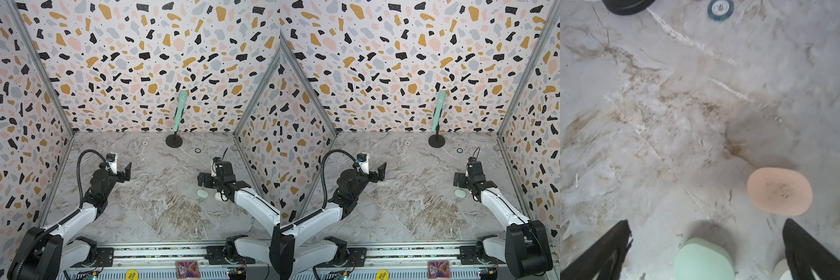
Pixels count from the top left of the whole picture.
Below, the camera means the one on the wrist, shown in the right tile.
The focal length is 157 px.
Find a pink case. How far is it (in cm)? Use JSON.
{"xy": [779, 191], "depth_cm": 15.0}
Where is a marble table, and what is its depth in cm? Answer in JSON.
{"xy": [655, 121], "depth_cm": 21.4}
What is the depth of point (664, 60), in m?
0.235
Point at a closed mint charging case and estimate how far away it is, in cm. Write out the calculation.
Location: (704, 259)
Edge pixels: (675, 258), (731, 258)
Size in pixels = 731 - 675 = 56 px
Actual size ≈ 5.7 cm
Depth = focal length · actual size / size in pixels = 157 · 5.7 / 56 = 16.0 cm
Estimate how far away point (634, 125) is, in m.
0.218
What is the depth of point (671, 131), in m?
0.208
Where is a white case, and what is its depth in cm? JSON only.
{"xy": [779, 270], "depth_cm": 14.6}
